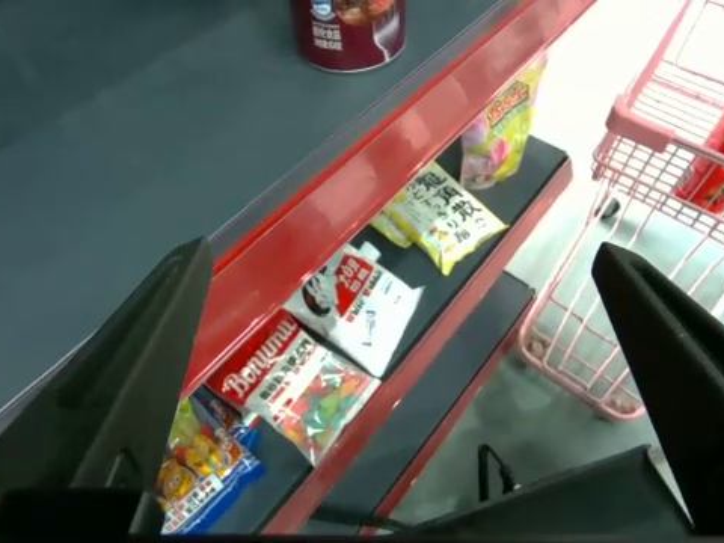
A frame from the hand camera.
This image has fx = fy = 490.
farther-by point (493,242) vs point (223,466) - 19.6 centimetres
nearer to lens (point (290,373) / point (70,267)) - point (70,267)
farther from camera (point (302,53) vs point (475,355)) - point (475,355)
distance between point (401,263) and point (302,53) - 43.6 centimetres
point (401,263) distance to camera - 70.3 centimetres
